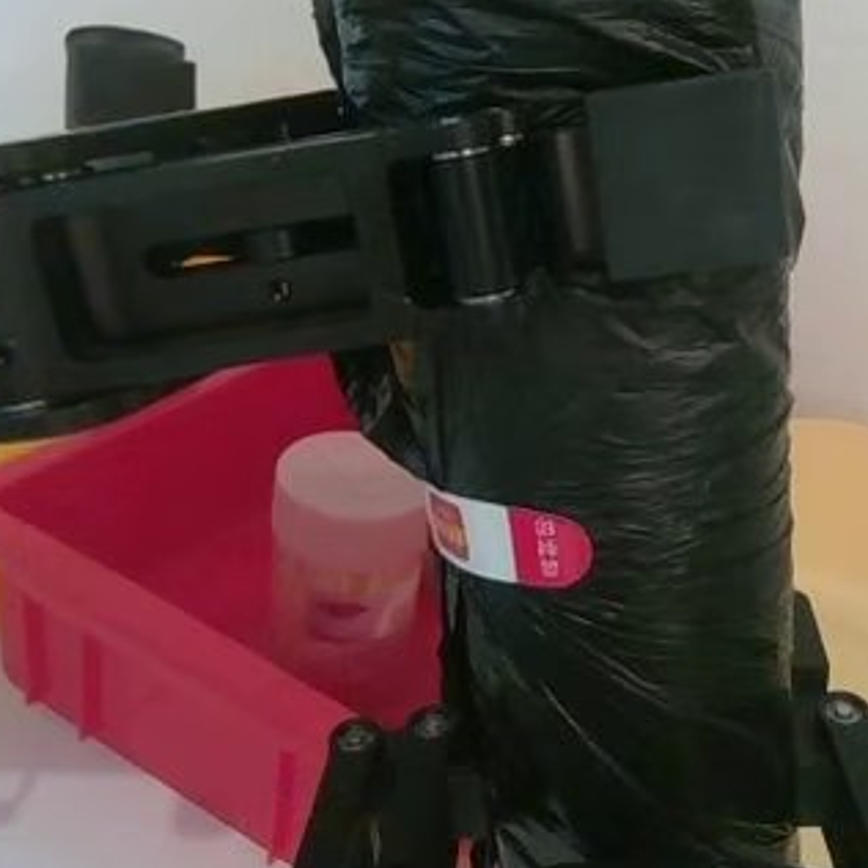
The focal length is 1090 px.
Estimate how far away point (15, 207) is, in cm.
9.4
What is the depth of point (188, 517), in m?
0.406
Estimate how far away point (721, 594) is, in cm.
12.4
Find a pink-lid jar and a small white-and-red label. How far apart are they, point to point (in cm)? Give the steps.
Pink-lid jar: pixel (350, 515), depth ~ 32.2 cm
Small white-and-red label: pixel (520, 545), depth ~ 12.3 cm
Offset in the image plane ~ 6.4 cm
Depth offset = 32.2 - 12.3 = 19.9 cm
Distance = sqrt(offset in the image plane**2 + depth offset**2) = sqrt(6.4**2 + 19.9**2) = 20.9 cm
